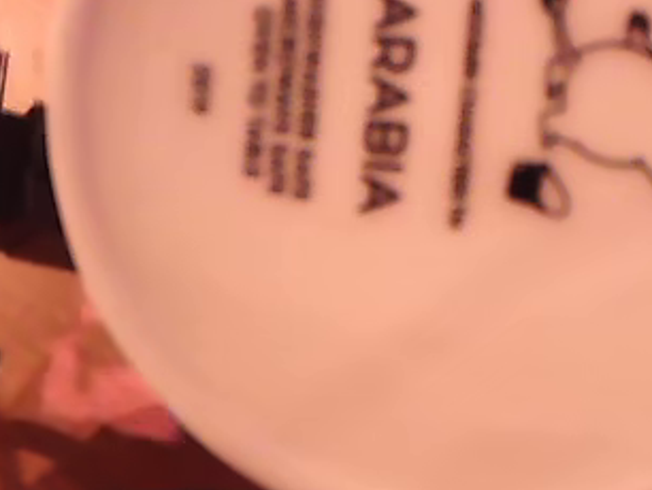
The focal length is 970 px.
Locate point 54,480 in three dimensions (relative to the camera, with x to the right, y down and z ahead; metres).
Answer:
(-0.088, 0.077, 0.324)

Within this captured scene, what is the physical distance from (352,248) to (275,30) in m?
0.019

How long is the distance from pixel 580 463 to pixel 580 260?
16 millimetres

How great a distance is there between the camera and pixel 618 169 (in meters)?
0.073

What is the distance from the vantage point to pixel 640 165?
73 mm

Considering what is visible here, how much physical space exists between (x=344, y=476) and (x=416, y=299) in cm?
1.5

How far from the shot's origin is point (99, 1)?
0.083 meters

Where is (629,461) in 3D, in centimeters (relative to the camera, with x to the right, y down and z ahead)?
(2.3, 1.6, 7.1)

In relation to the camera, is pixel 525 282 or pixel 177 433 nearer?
pixel 525 282

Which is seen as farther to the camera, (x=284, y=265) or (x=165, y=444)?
(x=165, y=444)

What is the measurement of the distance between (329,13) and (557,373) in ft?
0.112

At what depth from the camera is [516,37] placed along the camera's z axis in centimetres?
7.6

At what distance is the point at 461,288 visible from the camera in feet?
0.248

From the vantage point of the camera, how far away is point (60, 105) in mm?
84

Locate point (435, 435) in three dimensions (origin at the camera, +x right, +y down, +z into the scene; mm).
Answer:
(9, 15, 75)

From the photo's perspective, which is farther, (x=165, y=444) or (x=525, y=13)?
(x=165, y=444)

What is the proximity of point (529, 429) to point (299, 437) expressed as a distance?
1.8cm

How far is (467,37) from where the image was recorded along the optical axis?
77mm

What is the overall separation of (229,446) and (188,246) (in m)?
0.017

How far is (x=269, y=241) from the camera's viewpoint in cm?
7.9

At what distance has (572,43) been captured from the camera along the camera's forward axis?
0.244 feet
